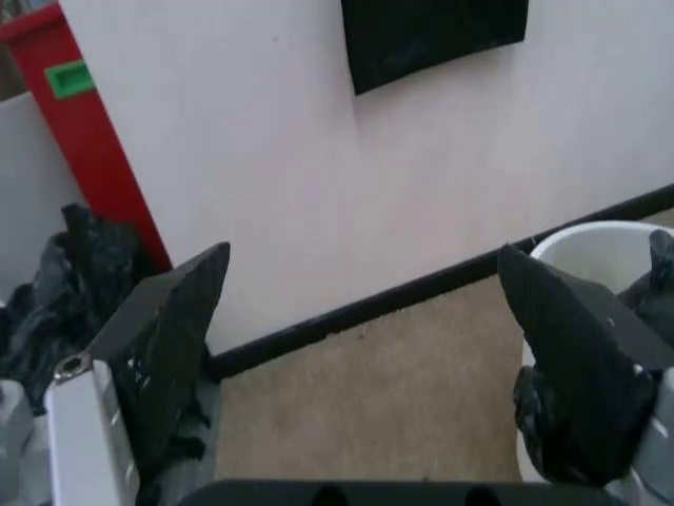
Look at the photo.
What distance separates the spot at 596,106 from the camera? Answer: Its depth is about 71.0 centimetres.
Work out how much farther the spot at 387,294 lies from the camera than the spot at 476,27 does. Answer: Roughly 24.1 centimetres.
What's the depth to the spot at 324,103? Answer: Estimated at 58.6 centimetres.
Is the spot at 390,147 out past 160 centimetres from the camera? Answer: no
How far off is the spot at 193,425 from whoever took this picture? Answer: Around 68.9 centimetres.
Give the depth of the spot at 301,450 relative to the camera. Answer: Close to 65.3 centimetres.
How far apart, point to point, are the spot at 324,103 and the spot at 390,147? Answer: approx 14.4 centimetres
